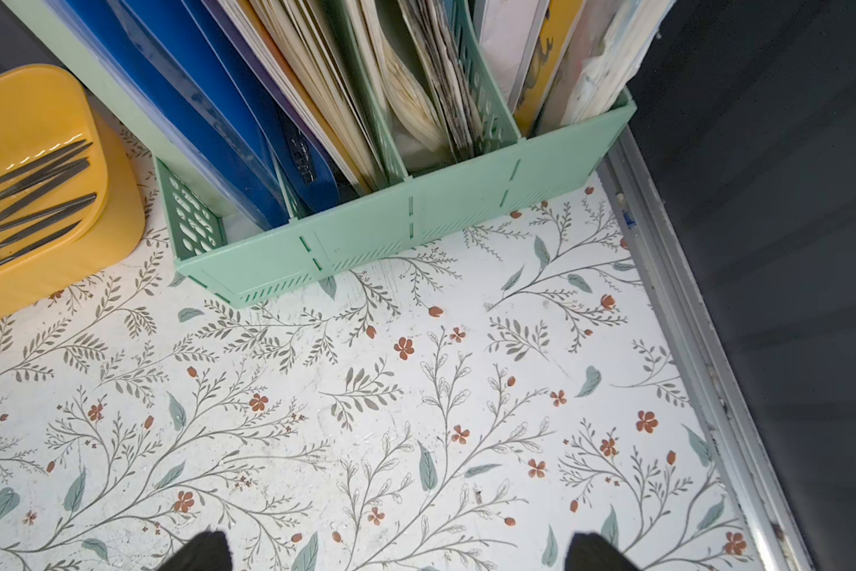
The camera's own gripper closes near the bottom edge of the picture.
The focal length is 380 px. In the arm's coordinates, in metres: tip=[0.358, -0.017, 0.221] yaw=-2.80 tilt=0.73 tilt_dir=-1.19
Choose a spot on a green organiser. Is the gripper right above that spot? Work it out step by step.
Green organiser: at (405, 231)
Spot straight below the gripper: (414, 479)
Offset right in the picture ≈ -0.007 m
Offset up in the picture ≈ 0.184 m
Picture right, in the arm's axes = (cos(yaw), sin(yaw)) = (cos(-2.80), sin(-2.80)) = (-0.942, -0.335)
Picture up, in the arm's axes = (-sin(yaw), cos(yaw)) = (0.335, -0.942)
Move = offset right · picture right + offset up · picture up = -0.007 · (-0.942, -0.335) + 0.184 · (0.335, -0.942) = (0.068, -0.171) m
New position = tip + move = (0.358, -0.017) + (0.068, -0.171) = (0.426, -0.188) m
Distance to move = √(0.068² + (-0.171)²) = 0.184 m
Lined up (within 0.02 m)? 0.184 ≥ 0.02, so no
